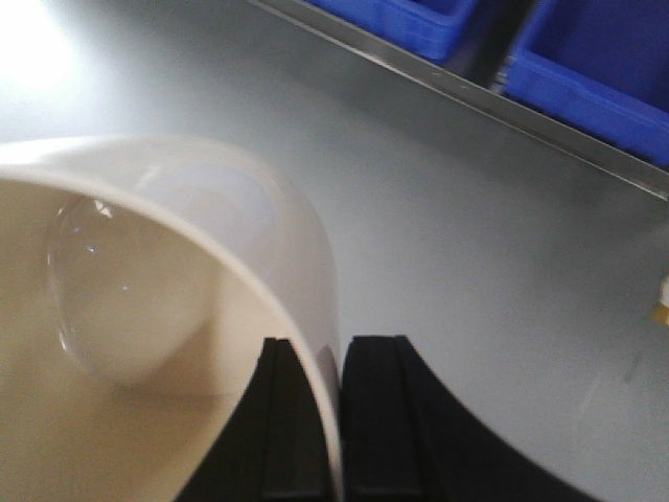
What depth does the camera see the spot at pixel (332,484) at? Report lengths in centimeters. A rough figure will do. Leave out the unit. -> 7
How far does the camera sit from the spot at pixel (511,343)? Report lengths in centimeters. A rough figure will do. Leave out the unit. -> 95
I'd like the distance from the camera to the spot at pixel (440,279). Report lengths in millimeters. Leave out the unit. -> 975
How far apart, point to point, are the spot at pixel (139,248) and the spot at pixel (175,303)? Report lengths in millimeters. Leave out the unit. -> 21
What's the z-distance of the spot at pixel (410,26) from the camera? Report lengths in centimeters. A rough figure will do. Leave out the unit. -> 97
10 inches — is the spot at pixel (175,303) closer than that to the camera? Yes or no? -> Yes
